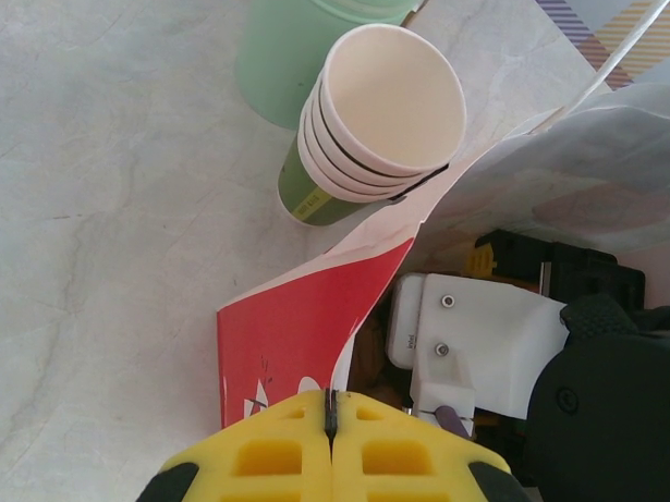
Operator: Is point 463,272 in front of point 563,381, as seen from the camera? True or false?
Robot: false
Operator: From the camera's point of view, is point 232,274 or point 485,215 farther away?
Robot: Point 232,274 sits farther back.
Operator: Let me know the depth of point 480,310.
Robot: 18.1 cm from the camera.
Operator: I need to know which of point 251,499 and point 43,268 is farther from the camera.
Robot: point 43,268
